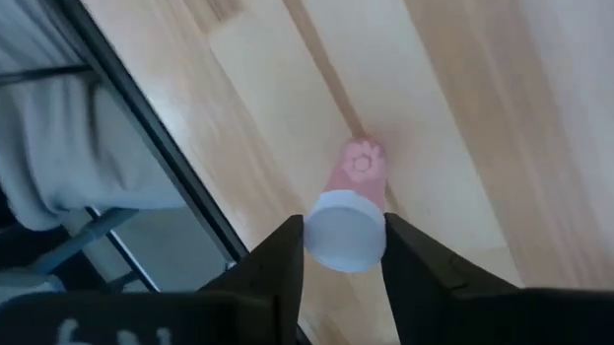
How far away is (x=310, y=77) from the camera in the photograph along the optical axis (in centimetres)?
15.6

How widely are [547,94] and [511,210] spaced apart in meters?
0.055

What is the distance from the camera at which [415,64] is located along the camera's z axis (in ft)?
0.453

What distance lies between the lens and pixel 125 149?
1.389ft

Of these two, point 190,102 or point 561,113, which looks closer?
point 561,113

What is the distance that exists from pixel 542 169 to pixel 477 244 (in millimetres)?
49

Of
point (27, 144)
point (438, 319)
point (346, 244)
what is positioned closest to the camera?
point (438, 319)

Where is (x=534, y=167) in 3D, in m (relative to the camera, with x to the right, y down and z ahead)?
(0.101, -0.002, 0.140)

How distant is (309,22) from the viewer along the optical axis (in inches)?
5.71

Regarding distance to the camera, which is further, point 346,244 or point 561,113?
point 561,113

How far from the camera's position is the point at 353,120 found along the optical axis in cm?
15.8

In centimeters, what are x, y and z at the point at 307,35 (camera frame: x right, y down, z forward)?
(0.0, -6.3, 14.8)

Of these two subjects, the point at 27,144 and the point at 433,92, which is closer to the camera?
the point at 433,92

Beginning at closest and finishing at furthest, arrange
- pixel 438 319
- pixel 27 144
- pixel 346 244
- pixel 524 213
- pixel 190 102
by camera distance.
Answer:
pixel 438 319, pixel 346 244, pixel 524 213, pixel 190 102, pixel 27 144

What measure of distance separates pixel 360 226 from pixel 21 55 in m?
0.531

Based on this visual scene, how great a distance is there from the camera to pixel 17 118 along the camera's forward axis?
416 millimetres

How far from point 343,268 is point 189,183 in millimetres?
145

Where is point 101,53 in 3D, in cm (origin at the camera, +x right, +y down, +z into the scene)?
(-12.2, -7.0, 18.9)

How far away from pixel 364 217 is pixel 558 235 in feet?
0.389

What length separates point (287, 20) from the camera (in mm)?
148

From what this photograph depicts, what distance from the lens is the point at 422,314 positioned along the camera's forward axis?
71mm

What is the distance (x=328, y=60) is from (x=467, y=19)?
0.059 meters

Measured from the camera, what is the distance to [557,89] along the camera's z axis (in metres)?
0.125
